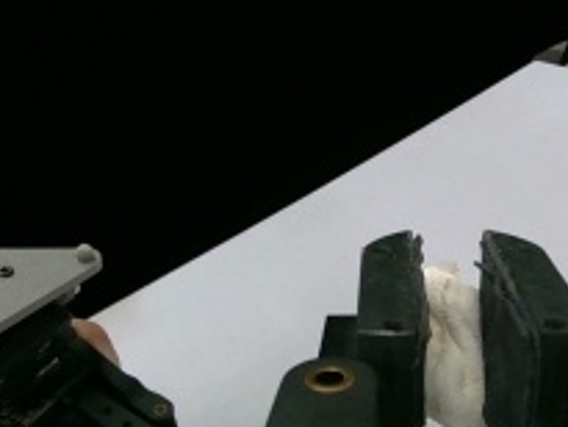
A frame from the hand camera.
Find the real distance, not the image one, between the surface at 555,225 and the surface at 239,286. No need to be exact. Reply in plain English. Estimated: 24 cm.
Looking at this photo, is the surface at 325,392 or the surface at 239,286 farther from where the picture was taken? Reply in plain English. Looks like the surface at 239,286.
Estimate the distance from the camera to the surface at 527,120. No need to be exact. Reply in plain English. The surface at 527,120 sits about 50 cm away.
How far back from the lens is the surface at 114,417? No need to be exact. Reply in plain English. That's 23 cm.
What's the camera depth reading for the surface at 447,259? No need to be exact. Reply in plain English. About 39 cm.
